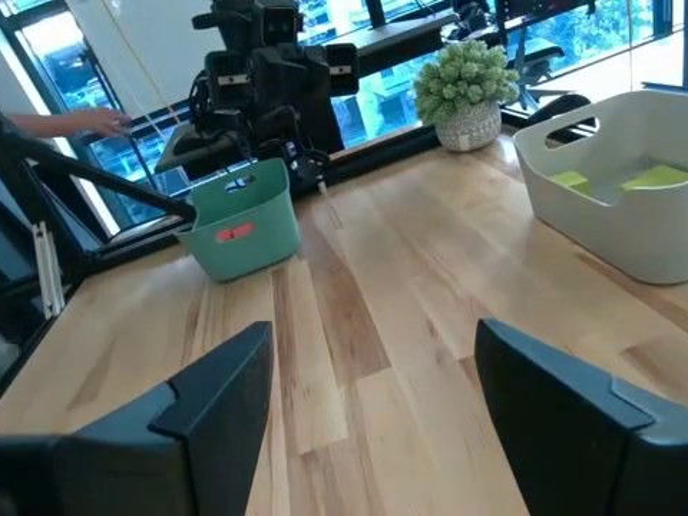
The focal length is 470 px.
the white bin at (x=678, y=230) range from camera (cm) = 30
the white bin lateral side vs the fingertips = right
